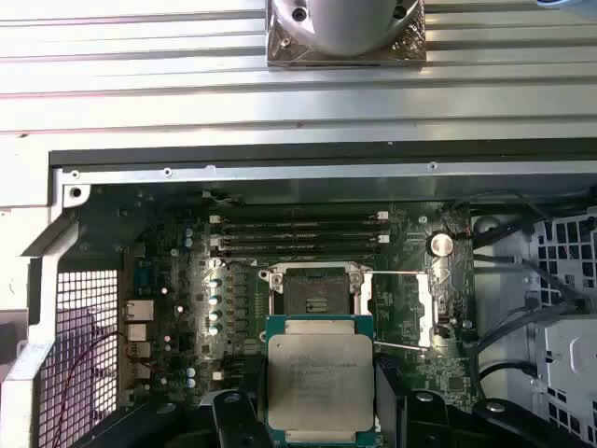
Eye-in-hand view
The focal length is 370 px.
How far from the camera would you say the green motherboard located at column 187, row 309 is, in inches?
around 13.2 inches
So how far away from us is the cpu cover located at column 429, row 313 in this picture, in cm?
around 28.5 centimeters
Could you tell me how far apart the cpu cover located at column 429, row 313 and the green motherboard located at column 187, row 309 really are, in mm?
around 208 millimeters
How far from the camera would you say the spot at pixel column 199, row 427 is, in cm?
around 10.5 centimeters
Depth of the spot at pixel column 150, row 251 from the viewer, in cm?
around 34.0 centimeters
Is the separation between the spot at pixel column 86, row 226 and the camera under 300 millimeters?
yep
